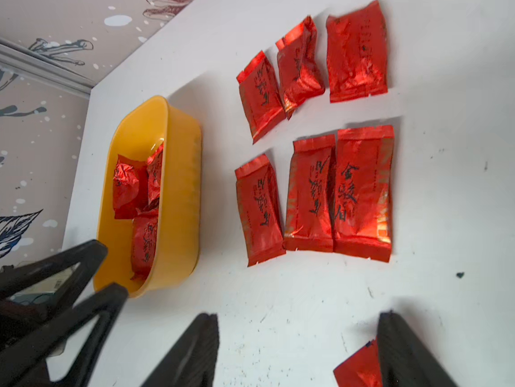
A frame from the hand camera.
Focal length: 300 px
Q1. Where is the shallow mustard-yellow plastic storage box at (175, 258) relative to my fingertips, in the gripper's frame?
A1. Left by 14.0 cm; down by 16.7 cm; forward by 19.9 cm

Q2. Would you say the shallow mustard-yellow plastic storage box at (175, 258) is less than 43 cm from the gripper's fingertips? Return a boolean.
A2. True

